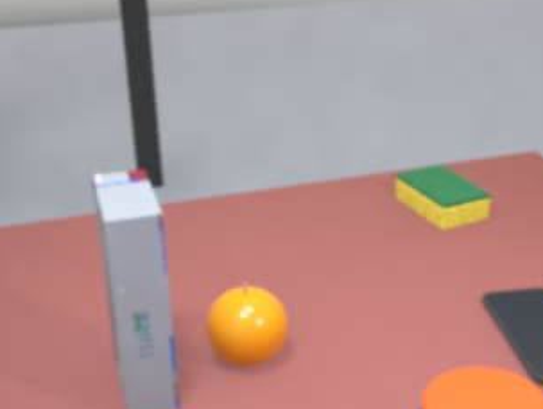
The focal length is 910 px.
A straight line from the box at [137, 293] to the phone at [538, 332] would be 356 mm long.
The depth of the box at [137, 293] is 660 mm.
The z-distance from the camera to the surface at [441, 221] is 983 mm.
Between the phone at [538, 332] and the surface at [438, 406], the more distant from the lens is the phone at [538, 332].
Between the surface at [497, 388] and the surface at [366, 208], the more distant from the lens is the surface at [366, 208].
